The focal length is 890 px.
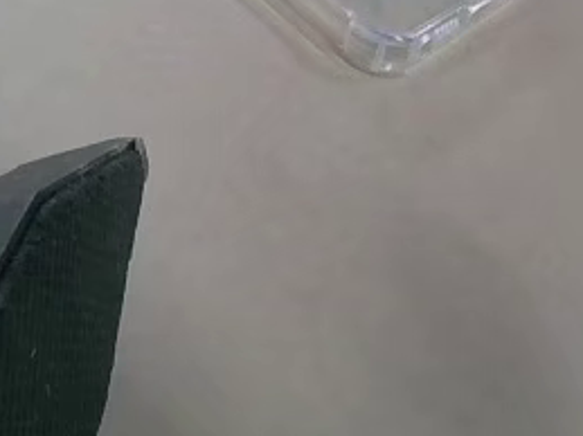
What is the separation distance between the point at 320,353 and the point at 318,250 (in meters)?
0.021

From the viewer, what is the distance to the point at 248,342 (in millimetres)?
151

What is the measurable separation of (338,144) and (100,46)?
53 millimetres

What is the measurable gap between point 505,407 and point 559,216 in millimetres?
45

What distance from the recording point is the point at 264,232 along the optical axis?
0.164 m

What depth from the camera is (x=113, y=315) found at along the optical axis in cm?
9.4

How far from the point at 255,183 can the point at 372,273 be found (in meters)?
0.028

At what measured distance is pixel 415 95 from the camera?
0.188 metres

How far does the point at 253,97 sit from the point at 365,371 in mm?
63

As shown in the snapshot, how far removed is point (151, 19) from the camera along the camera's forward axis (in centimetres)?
19.0

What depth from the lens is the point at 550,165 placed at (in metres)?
0.183

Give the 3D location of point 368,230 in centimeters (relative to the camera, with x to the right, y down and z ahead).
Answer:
(1.5, 0.2, 16.7)

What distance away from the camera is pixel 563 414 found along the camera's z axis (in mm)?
149

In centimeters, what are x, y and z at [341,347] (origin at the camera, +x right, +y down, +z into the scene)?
(0.9, 2.2, 15.2)

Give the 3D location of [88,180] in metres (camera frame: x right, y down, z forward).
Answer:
(-0.019, -0.004, 0.086)

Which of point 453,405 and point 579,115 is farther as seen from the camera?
point 579,115

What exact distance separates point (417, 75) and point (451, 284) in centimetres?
5.2

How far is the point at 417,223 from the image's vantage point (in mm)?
170

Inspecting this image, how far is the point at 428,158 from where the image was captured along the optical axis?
179mm
